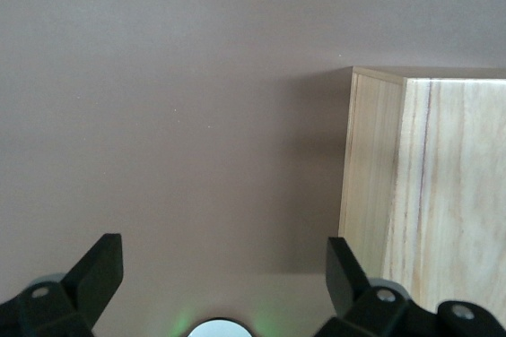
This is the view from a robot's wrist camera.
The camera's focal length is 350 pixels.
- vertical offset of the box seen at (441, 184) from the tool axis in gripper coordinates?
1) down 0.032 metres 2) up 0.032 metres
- 1
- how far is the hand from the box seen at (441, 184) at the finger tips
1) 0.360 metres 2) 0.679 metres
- 1
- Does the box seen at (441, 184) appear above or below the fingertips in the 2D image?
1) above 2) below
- 1
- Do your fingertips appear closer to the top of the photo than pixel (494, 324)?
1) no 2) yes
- 2
